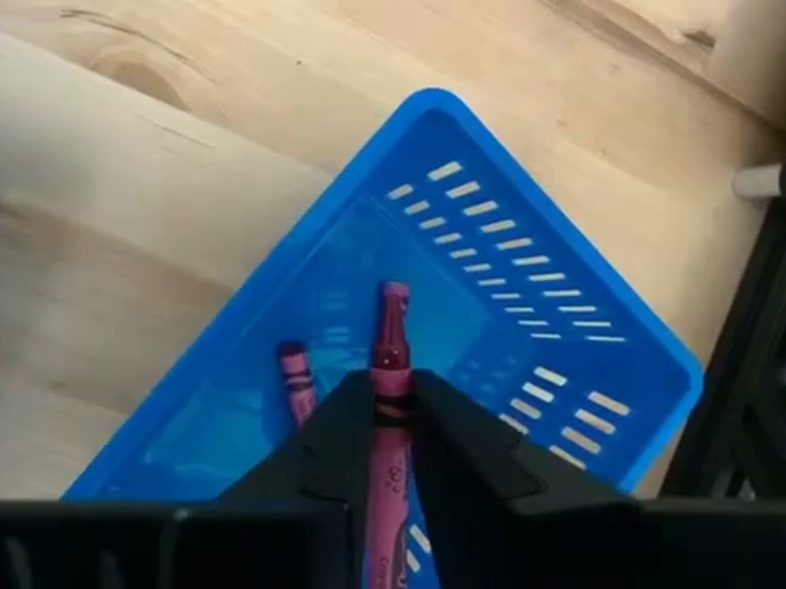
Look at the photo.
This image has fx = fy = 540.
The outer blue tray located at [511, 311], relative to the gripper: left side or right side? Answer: right
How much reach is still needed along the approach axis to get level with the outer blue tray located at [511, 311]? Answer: 72 millimetres
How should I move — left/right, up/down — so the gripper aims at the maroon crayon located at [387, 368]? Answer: left: 3 millimetres, up: 8 millimetres
